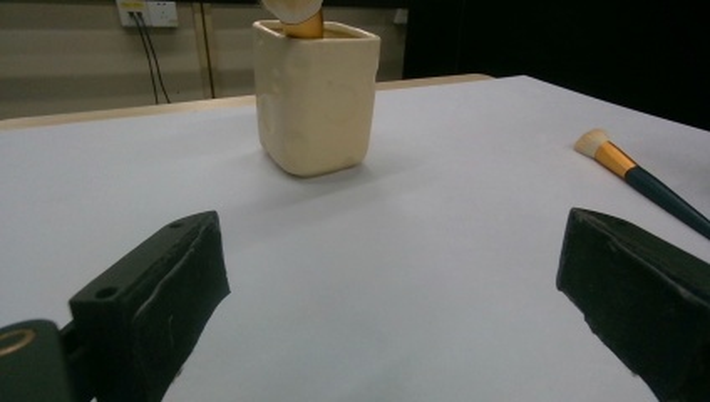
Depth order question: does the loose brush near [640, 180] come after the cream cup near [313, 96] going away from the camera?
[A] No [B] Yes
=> [B] Yes
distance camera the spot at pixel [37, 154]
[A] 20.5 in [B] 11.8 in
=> [B] 11.8 in
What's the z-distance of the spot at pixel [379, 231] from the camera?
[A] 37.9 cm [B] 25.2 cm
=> [B] 25.2 cm
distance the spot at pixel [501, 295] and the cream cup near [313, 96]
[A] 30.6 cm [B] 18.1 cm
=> [B] 18.1 cm
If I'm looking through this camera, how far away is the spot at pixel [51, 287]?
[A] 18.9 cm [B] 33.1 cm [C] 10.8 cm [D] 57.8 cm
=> [A] 18.9 cm
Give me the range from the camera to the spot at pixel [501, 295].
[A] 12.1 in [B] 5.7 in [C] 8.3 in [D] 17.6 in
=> [C] 8.3 in
